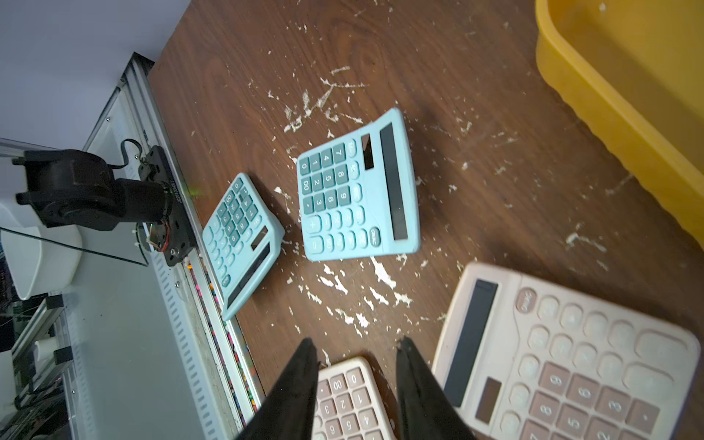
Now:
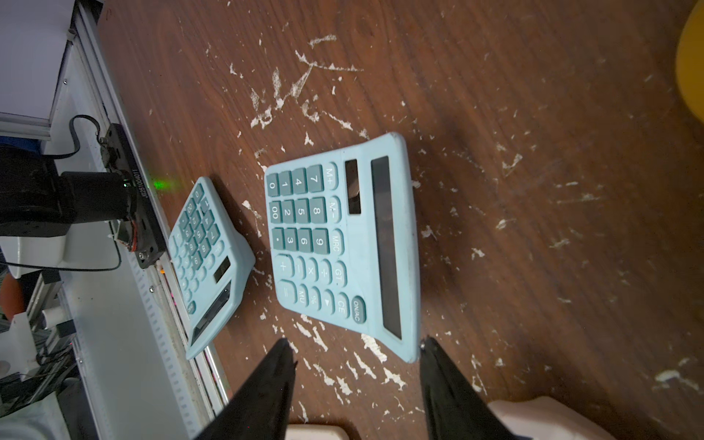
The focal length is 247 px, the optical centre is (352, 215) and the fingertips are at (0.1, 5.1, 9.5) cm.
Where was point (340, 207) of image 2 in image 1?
[359, 167]
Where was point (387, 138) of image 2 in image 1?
[390, 111]
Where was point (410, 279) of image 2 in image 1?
[412, 200]
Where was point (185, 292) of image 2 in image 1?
[220, 269]
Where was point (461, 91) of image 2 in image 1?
[432, 91]
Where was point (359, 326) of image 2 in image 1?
[376, 249]
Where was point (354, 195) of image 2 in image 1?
[368, 157]
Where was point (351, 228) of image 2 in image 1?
[367, 179]
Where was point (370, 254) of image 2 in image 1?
[381, 193]
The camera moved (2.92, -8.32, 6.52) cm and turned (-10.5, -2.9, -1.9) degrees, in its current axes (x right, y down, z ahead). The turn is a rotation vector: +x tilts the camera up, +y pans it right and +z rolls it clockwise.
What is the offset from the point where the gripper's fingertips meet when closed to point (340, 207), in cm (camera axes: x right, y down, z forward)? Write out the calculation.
Match in image 1: (359, 167)
Lens distortion: small
Corrected for the turn = (359, 167) rotated by (10.5, 2.9, 1.9) degrees = (375, 118)
Disparity in y = 118 - 207 = -89 px
Pixels from centre = 118 - 215 = -97 px
Depth = (focal length · move down - pixels from centre · move ahead) / disparity = (247 · (-8.32) - (-97) · 6.52) / (-89) = (-2055.04 - (-632.44)) / (-89) = -1422.6 / (-89) = 16.0 cm
Right of the camera = (x - centre x) · depth / focal length = (340 - 352) · 16.0 / 247 = -0.8 cm
Down from the camera = (y - centre y) · depth / focal length = (207 - 215) · 16.0 / 247 = -0.5 cm
From the fingertips = (right, down, depth) - fingertips = (-0.8, -0.5, 16.0) - (0.1, 5.1, 9.5) = (-0.9, -5.6, 6.5) cm
Would the fingertips close on that exact spot? no
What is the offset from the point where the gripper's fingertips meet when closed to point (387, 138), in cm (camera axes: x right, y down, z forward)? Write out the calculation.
Match in image 1: (390, 111)
Lens distortion: small, but non-square pixels can throw off triangulation
Depth by eye ≈ 12.9 cm
Right of the camera ≈ 1.8 cm
Down from the camera ≈ -3.7 cm
From the fingertips = (right, down, depth) - fingertips = (1.8, -3.7, 12.9) - (0.1, 5.1, 9.5) = (1.7, -8.8, 3.4) cm
Would the fingertips close on that exact spot? no
